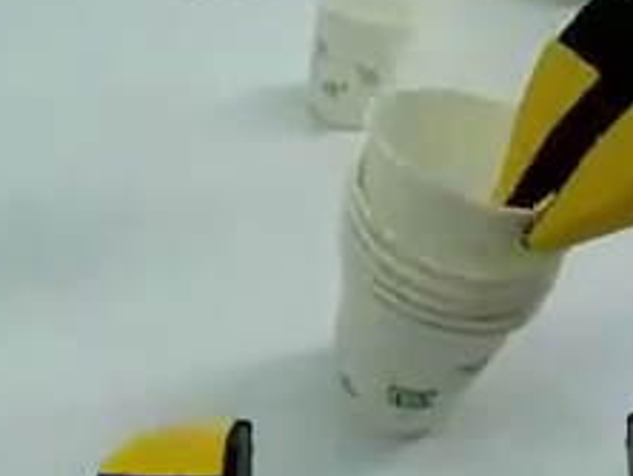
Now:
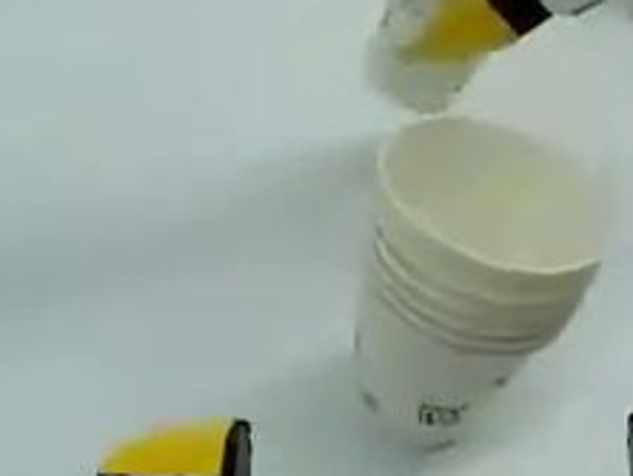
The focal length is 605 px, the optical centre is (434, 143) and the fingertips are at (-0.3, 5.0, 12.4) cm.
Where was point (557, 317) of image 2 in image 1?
[530, 293]
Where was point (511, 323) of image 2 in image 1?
[485, 299]
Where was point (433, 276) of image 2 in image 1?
[410, 250]
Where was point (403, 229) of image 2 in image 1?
[380, 204]
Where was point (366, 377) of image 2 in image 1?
[343, 361]
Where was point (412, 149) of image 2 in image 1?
[391, 121]
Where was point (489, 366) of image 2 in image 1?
[462, 347]
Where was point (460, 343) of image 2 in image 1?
[432, 321]
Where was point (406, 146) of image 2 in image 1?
[385, 119]
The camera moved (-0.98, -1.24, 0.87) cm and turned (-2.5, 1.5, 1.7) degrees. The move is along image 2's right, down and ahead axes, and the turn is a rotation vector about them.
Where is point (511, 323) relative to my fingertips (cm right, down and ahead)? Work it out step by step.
In image 1: (485, 299)
Lens distortion: small
Without the rotation = (485, 299) rotated by (2.5, -1.5, -1.7) degrees = (473, 270)
Parallax in y = 270 - 323 = -53 px
Pixels from centre = 270 - 143 = 127 px
Depth = (focal length × move down - pixels from centre × move ahead) / parallax = (605 × (-1.24) - 127 × 0.87) / (-53) = (-750.2 - 110.49) / (-53) = -860.69 / (-53) = 16.2 cm
Right of the camera ≈ 2.2 cm
Down from the camera ≈ 5.0 cm
From the fingertips = (right, down, depth) - fingertips = (2.2, 5.0, 16.2) - (-0.3, 5.0, 12.4) = (2.5, 0.0, 3.8) cm
Between the fingers? no
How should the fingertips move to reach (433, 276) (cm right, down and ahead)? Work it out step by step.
In image 1: (410, 250)
Lens distortion: small
Without the rotation = (410, 250) rotated by (2.5, -1.5, -1.7) degrees = (397, 224)
Parallax in y = 224 - 276 = -52 px
Pixels from centre = 224 - 143 = 81 px
Depth = (focal length × move down - pixels from centre × move ahead) / parallax = (605 × (-1.24) - 81 × 0.87) / (-52) = (-750.2 - 70.47) / (-52) = -820.67 / (-52) = 15.8 cm
Right of the camera = (x - centre x) × depth / focal length = (433 - 434) × 15.8 / 605 = 0.0 cm
Down from the camera = (y - centre y) × depth / focal length = (276 - 143) × 15.8 / 605 = 3.5 cm
From the fingertips = (right, down, depth) - fingertips = (0.0, 3.5, 15.8) - (-0.3, 5.0, 12.4) = (0.3, -1.5, 3.4) cm
Between the fingers? no
